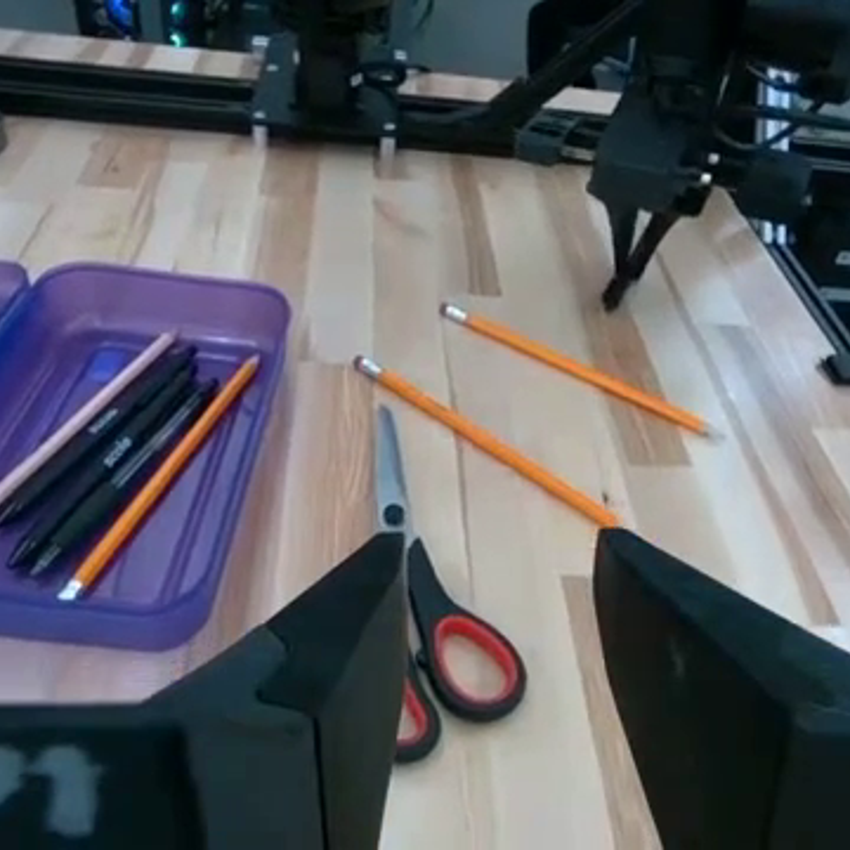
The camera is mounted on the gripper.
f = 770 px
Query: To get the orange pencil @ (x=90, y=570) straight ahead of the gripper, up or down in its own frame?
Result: down
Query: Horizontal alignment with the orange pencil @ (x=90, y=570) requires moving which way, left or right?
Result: left
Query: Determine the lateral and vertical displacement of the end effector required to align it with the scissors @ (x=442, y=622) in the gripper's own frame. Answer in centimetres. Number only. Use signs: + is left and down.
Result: (+1, +13)
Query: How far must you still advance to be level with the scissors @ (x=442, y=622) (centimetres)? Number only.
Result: 18
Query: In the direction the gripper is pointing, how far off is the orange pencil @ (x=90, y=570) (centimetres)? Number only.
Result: 18
